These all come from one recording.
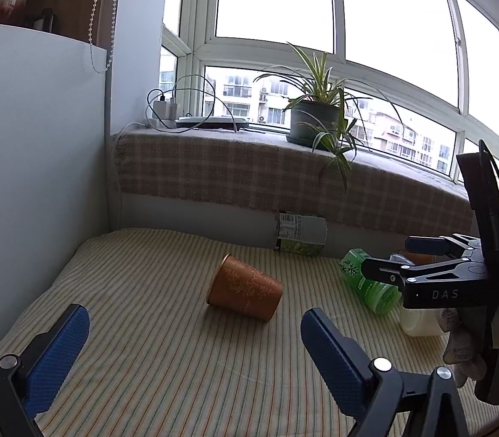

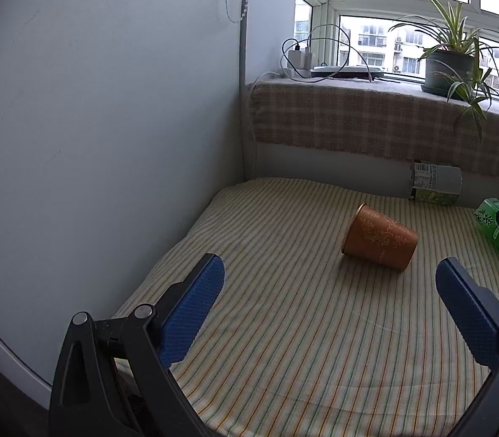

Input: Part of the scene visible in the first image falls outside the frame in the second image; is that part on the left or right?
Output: right
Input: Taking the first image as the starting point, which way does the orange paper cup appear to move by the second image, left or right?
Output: right
